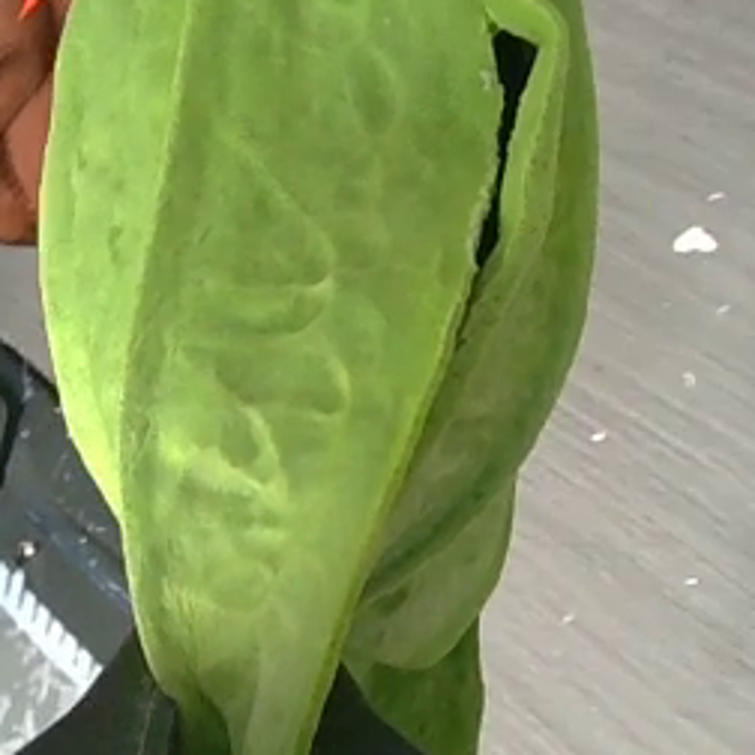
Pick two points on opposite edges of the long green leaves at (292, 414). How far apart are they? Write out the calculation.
Real size ≈ 5.0 cm
Edges: (67, 414), (549, 414)
Apparent size = 549 - 67 = 482 px
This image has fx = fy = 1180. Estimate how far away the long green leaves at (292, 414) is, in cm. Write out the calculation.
Distance from the camera = focal length × real size / apparent size = 1180 × 5.0 / 482 = 12.2 cm
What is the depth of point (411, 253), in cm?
11.0
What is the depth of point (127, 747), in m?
0.096
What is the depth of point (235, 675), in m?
0.112
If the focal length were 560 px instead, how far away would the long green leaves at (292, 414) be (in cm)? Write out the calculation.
Distance from the camera = focal length × real size / apparent size = 560 × 5.0 / 482 = 5.8 cm
